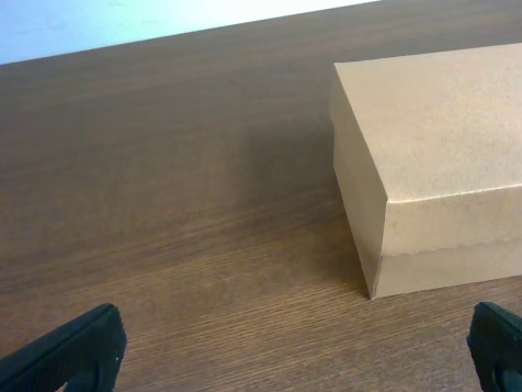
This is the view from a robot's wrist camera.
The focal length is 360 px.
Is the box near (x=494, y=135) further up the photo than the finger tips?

Yes

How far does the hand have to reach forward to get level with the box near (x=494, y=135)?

Around 11.1 cm

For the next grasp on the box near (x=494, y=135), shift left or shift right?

Right

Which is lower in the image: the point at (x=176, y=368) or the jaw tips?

The point at (x=176, y=368)

